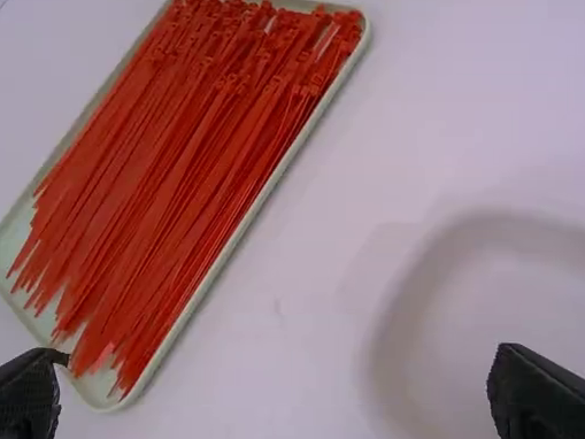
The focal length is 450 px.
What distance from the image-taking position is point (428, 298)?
0.849 feet

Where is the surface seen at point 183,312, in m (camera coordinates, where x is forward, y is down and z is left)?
(0.319, 0.066, 0.078)

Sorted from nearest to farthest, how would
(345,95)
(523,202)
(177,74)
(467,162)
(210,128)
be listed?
(523,202) < (467,162) < (345,95) < (210,128) < (177,74)

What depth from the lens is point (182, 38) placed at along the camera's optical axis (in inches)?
17.86

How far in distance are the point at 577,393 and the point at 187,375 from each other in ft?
0.914

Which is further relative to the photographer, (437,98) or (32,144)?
(32,144)

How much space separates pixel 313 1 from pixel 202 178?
189mm

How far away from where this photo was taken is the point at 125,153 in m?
0.419

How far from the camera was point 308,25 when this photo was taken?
383 mm

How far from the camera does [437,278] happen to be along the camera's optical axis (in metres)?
0.259

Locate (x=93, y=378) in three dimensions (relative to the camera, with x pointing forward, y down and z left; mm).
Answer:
(336, 120, 150)

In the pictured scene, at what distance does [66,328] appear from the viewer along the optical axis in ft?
1.202

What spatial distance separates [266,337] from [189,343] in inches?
2.40

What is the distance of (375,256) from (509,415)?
0.204 meters

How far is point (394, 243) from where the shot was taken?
29.3cm

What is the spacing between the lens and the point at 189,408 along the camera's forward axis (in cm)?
30.2

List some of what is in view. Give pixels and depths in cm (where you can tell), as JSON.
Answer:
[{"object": "ties", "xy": [181, 156]}, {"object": "bowl", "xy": [502, 294], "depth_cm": 25.4}]

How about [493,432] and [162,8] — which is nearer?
[493,432]
